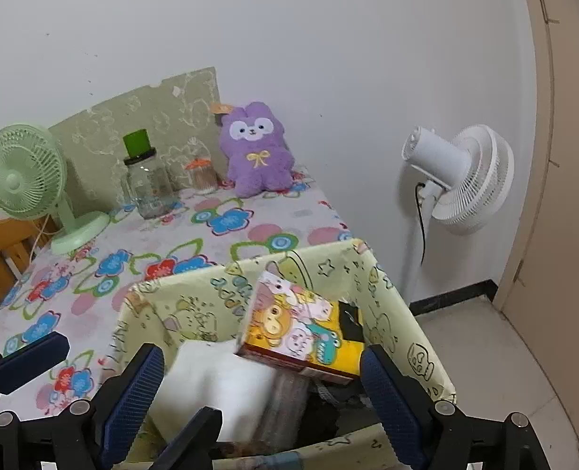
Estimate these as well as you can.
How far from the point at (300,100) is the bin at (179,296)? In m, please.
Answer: 0.574 metres
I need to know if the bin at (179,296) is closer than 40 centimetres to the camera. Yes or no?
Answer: yes
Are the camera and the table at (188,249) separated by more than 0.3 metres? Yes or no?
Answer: yes
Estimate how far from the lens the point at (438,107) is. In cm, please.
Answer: 69.0 centimetres
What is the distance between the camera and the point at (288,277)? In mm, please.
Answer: 226 millimetres
